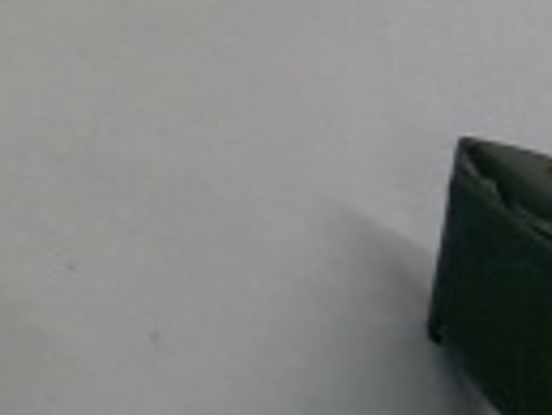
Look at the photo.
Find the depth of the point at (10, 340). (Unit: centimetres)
Around 10.1 cm.

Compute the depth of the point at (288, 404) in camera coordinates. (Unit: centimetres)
Looks like 10.6 cm.

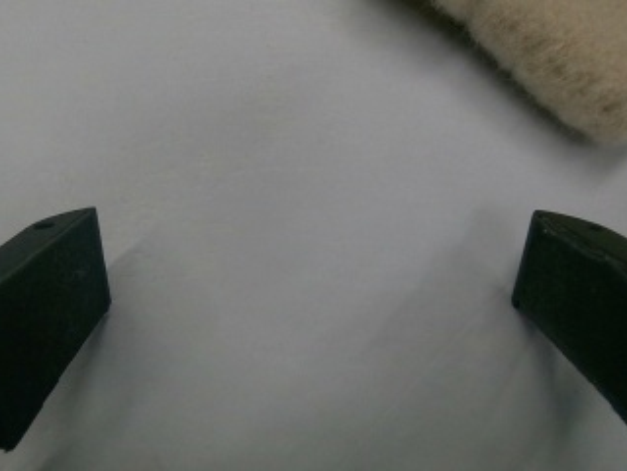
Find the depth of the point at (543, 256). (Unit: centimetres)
Around 8.0 cm.

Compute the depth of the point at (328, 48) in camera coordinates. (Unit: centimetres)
Looks like 13.2 cm.

